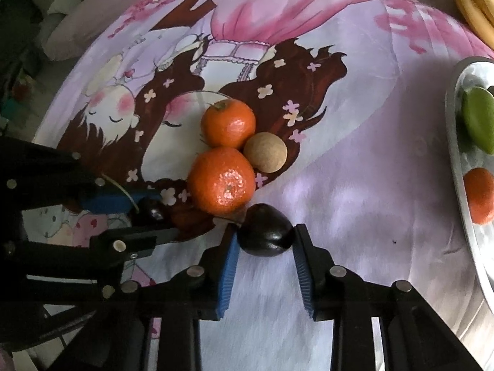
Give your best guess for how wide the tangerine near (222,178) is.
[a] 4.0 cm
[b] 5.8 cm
a
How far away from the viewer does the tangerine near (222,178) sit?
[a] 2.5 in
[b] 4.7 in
b
